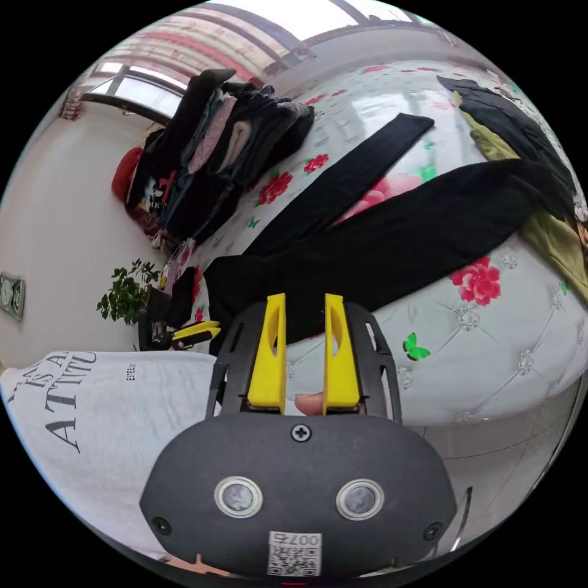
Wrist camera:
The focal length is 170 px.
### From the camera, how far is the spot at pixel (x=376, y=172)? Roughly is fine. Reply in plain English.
Roughly 27 centimeters.

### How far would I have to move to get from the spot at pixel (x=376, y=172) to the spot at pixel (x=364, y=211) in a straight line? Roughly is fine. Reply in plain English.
approx 10 centimeters

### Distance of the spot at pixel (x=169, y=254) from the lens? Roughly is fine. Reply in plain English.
It's about 106 centimeters away.

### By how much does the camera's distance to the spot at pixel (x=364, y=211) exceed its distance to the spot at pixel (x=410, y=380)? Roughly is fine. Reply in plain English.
9 centimeters, approximately.

